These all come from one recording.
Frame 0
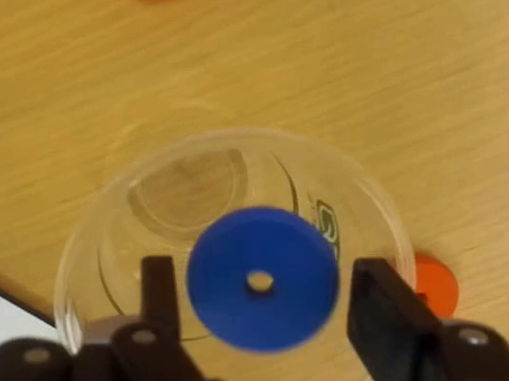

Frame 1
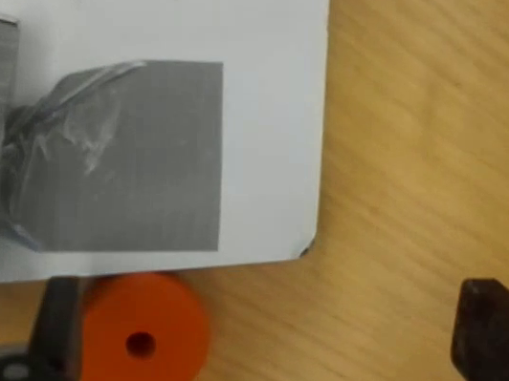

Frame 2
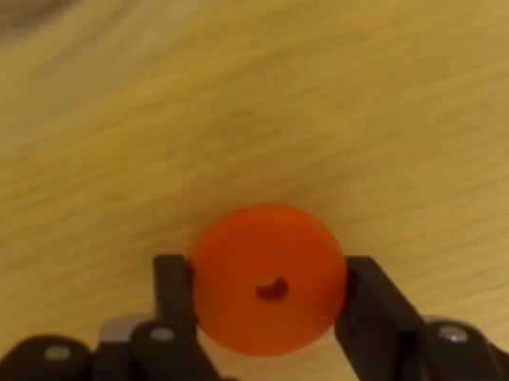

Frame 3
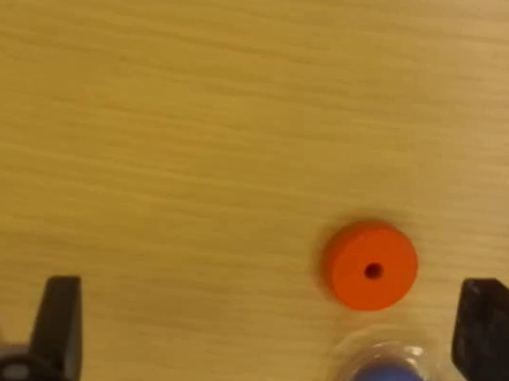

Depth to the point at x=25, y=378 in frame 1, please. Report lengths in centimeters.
Measured from the camera, the point at x=25, y=378 in frame 1 is 10.7 centimeters away.
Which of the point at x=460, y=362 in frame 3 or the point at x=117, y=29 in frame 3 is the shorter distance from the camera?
Out of the point at x=460, y=362 in frame 3 and the point at x=117, y=29 in frame 3, closest to the camera is the point at x=460, y=362 in frame 3.
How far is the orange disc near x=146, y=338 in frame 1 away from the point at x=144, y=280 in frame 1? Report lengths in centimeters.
The straight-line distance between the orange disc near x=146, y=338 in frame 1 and the point at x=144, y=280 in frame 1 is 1.6 centimeters.
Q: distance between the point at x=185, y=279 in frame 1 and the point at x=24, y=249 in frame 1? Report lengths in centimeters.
The estimated distance from the point at x=24, y=249 in frame 1 to the point at x=185, y=279 in frame 1 is 4.3 centimeters.
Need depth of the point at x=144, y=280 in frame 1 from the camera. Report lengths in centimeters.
Measured from the camera, the point at x=144, y=280 in frame 1 is 16.7 centimeters away.
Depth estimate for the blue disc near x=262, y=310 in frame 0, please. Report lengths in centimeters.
The distance between the lens and the blue disc near x=262, y=310 in frame 0 is 16.3 centimeters.
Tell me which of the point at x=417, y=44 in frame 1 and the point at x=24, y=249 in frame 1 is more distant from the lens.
In terms of distance to the camera, between the point at x=417, y=44 in frame 1 and the point at x=24, y=249 in frame 1 the larger belongs to the point at x=417, y=44 in frame 1.
